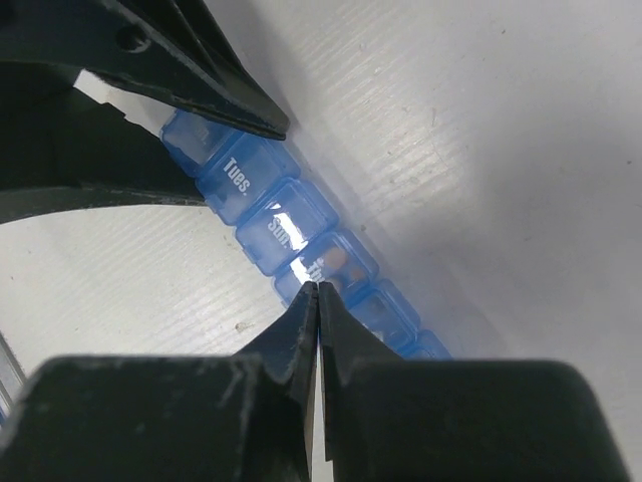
If you measured from the camera, how much farther would the pills near 339,263 be than point 598,447? (Unit: centimetres)

12.8 cm

I'd like to know which is nearer the camera: point 88,466 or point 290,62.

Point 88,466

the depth at point 69,297? (Unit: centimetres)

25.2 cm

i need the depth for point 371,323
(Unit: centimetres)

16.9 cm

Estimate depth: point 493,284. (Unit: centimetres)

16.2 cm

From where this photo was taken, how far away is point 592,186? (Unit: centimetres)

14.4 cm

